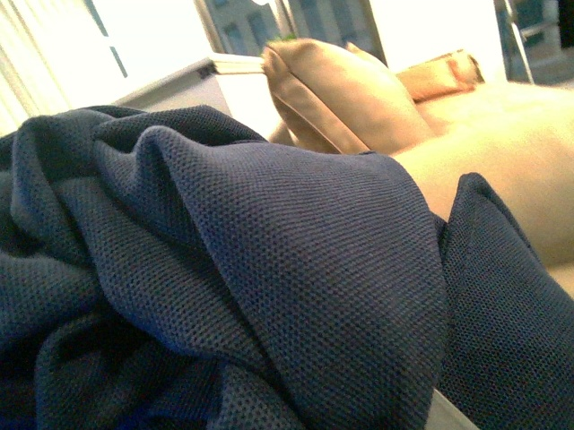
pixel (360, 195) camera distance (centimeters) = 7
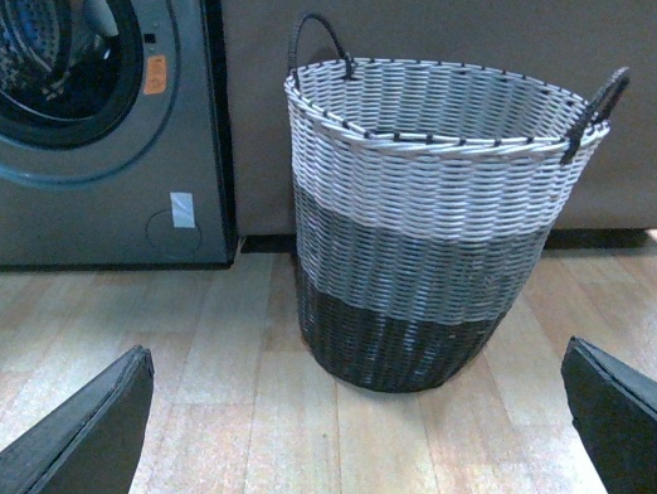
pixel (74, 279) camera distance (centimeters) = 100
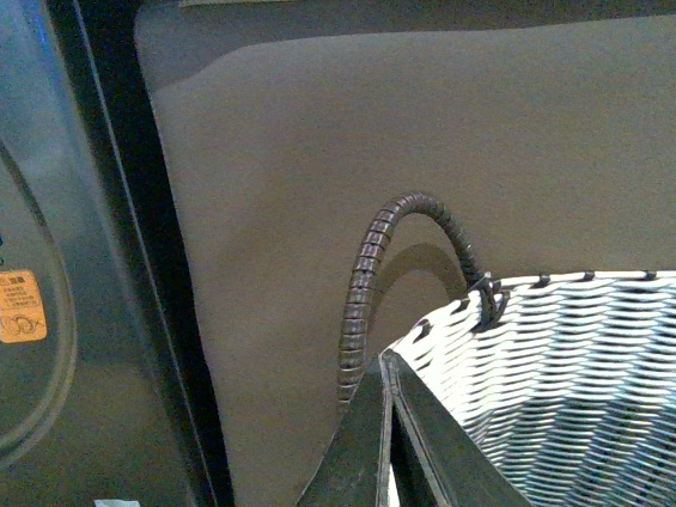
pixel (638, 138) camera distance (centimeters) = 28
